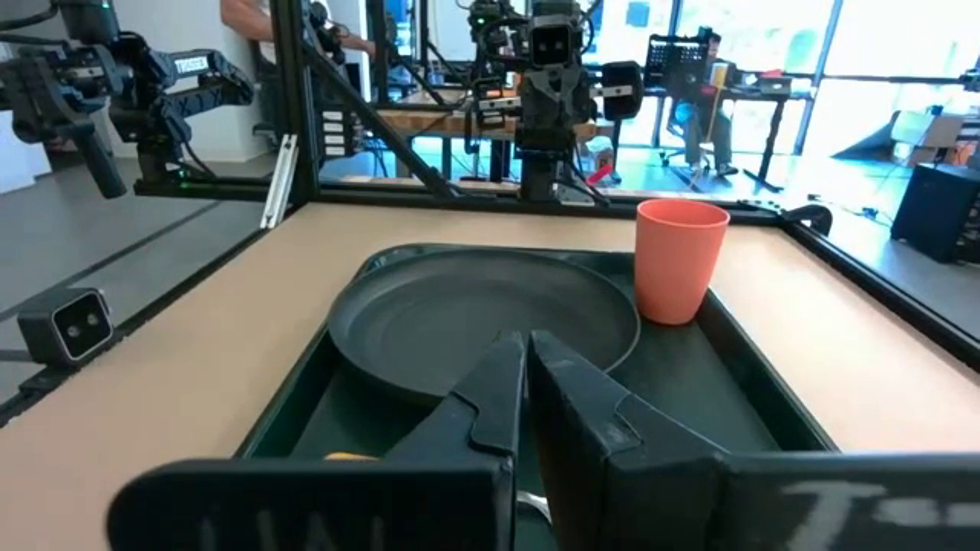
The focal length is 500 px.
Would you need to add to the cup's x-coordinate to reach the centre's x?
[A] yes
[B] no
[B] no
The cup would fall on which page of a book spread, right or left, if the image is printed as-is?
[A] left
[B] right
[B] right
